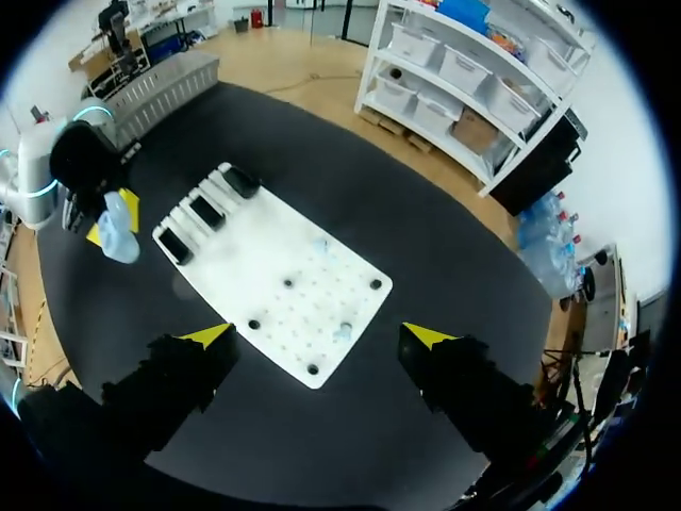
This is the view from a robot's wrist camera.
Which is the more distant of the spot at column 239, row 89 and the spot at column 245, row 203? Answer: the spot at column 239, row 89
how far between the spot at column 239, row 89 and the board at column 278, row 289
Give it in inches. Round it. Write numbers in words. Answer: eighteen inches
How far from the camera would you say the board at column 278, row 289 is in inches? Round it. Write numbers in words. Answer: ten inches
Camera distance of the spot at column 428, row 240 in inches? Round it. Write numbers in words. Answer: twelve inches
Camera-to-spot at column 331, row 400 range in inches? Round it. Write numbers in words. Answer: eight inches
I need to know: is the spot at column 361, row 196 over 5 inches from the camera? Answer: yes
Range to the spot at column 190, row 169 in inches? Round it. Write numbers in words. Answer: twelve inches
